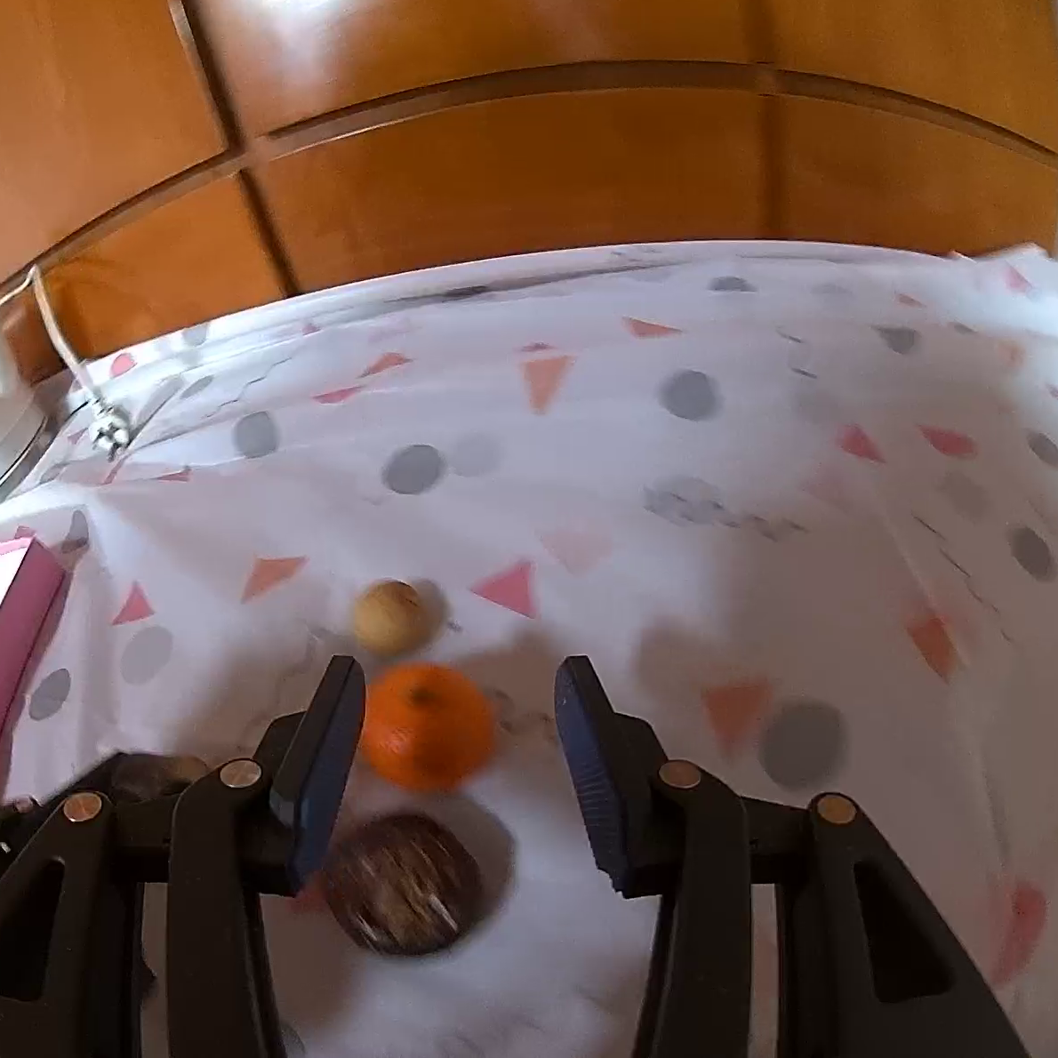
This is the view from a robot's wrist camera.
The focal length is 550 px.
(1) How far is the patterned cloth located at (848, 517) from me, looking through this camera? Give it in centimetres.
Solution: The depth is 18.4 centimetres.
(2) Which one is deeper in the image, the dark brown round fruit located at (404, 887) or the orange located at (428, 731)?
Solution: The orange lies farther out.
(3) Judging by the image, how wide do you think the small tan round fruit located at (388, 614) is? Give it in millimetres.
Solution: About 26 millimetres.
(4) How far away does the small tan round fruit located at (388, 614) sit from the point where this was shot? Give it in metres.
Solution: It's about 0.185 metres away.
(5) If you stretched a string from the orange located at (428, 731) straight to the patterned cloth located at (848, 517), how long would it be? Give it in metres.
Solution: roughly 0.184 metres
